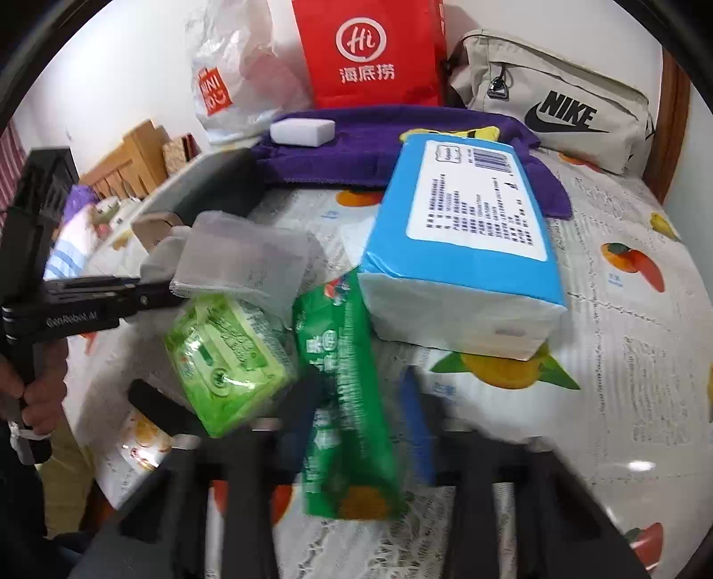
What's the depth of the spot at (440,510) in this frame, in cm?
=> 9.3
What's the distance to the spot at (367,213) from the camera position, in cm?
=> 22.4
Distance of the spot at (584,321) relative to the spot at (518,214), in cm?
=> 9.0
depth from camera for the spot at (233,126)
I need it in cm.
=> 41.2
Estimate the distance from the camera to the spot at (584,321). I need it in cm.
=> 13.6
